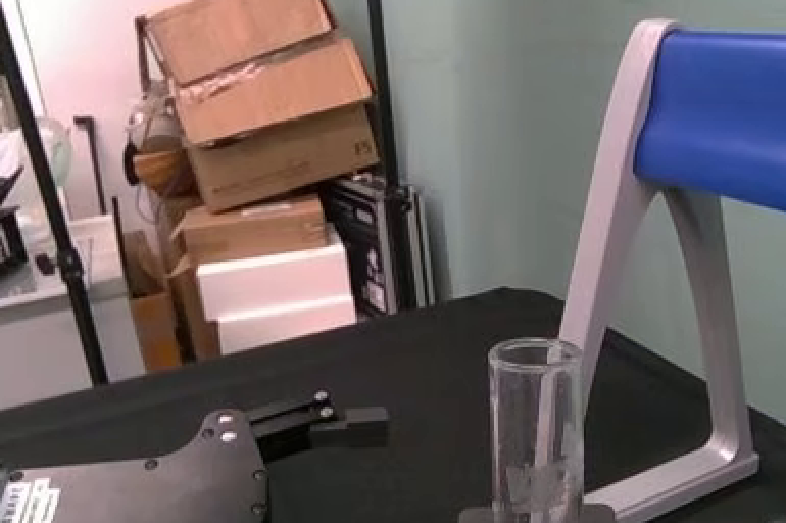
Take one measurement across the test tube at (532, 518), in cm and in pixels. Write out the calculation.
Physical size ≈ 1.7 cm
Edges: (494, 519), (582, 517)
Apparent size = √((582 - 494)² + (519 - 517)²) = 88 px
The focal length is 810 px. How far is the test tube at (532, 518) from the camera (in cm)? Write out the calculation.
Distance = focal length · physical size / apparent size = 810 · 1.7 / 88 = 15.6 cm
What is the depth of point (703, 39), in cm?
35.8
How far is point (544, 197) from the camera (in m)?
1.32
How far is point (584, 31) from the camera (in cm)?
112.8
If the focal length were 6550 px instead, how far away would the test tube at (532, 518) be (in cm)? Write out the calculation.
Distance = focal length · physical size / apparent size = 6550 · 1.7 / 88 = 126.5 cm
